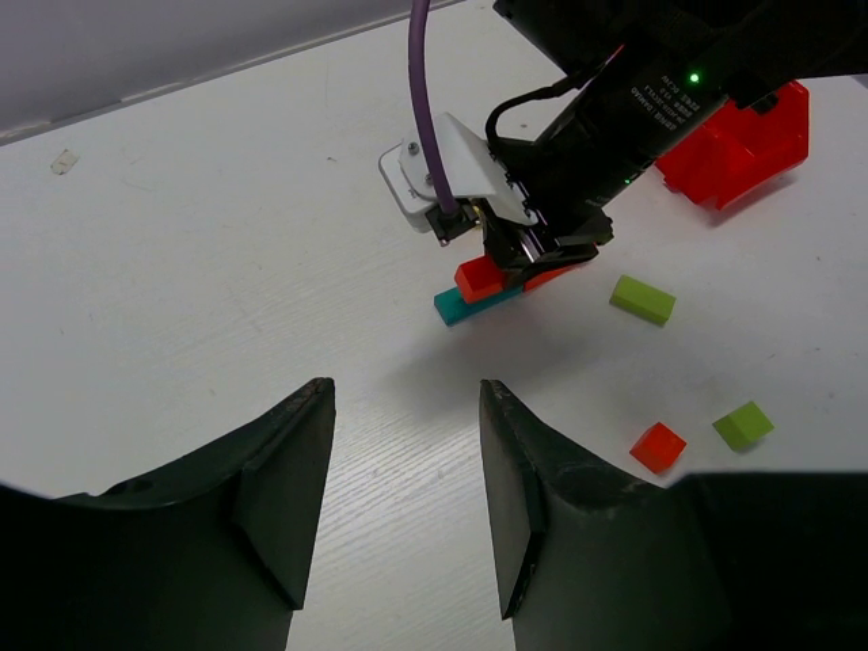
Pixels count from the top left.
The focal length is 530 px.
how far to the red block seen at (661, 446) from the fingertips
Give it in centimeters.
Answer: 30.6 centimeters
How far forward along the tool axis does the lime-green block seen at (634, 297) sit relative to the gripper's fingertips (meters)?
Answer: 0.233 meters
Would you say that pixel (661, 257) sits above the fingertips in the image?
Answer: yes
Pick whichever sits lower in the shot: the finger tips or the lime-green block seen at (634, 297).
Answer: the finger tips
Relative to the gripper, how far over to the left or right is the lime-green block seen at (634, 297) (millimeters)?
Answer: right by 185 millimeters
